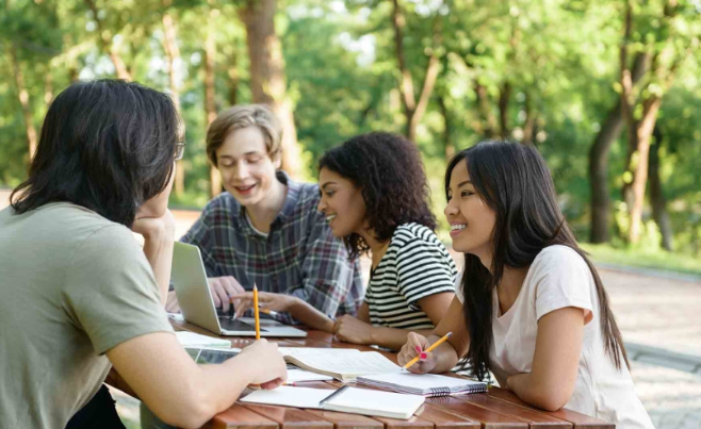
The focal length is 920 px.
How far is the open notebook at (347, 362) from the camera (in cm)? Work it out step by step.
Opposite edges: (286, 361), (400, 367)
Real span ≈ 33.6 cm
Span in pixels = √((400 - 286)² + (367 - 361)²) = 114 px
Distance from the camera = focal length · real span / span in pixels = 920 · 33.6 / 114 = 271.2 cm
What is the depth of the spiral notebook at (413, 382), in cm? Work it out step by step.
Opposite edges: (356, 378), (487, 390)
Real span ≈ 34.6 cm
Span in pixels = √((487 - 356)² + (390 - 378)²) = 132 px
Distance from the camera = focal length · real span / span in pixels = 920 · 34.6 / 132 = 241.2 cm
